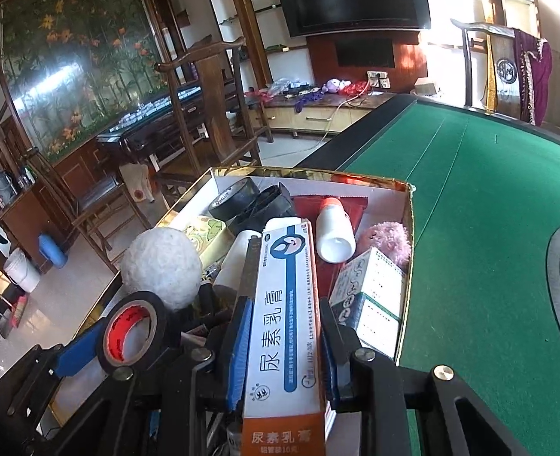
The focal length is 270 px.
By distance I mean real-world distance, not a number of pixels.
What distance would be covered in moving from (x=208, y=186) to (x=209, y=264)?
11.0cm

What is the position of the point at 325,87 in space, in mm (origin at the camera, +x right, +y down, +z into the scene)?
(405, -1259, 2112)

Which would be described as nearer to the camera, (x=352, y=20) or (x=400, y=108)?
(x=400, y=108)

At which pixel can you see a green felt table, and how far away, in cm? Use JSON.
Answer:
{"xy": [479, 223], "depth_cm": 22.1}

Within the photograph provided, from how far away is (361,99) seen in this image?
1.886m

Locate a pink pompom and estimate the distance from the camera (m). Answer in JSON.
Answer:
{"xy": [385, 241], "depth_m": 0.179}

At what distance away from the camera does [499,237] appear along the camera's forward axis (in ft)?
0.658

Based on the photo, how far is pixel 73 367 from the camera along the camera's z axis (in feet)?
0.370

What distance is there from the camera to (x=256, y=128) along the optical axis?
237.7 centimetres

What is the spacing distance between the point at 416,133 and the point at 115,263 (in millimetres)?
1835

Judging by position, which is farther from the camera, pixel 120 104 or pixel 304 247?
pixel 120 104

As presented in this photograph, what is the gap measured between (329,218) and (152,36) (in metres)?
3.330

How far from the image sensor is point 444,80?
153.1 centimetres

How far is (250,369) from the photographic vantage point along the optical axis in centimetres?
9.1

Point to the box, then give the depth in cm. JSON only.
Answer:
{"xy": [308, 174], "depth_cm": 26.9}

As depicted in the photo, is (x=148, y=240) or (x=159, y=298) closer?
(x=159, y=298)

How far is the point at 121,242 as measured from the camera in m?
1.723

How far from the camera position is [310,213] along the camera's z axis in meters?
0.238

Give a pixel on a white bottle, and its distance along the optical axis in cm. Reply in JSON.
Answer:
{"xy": [333, 232], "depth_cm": 17.5}

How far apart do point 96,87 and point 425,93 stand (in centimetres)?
298.5

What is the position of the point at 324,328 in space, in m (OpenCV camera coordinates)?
(0.017, 0.039, 0.096)
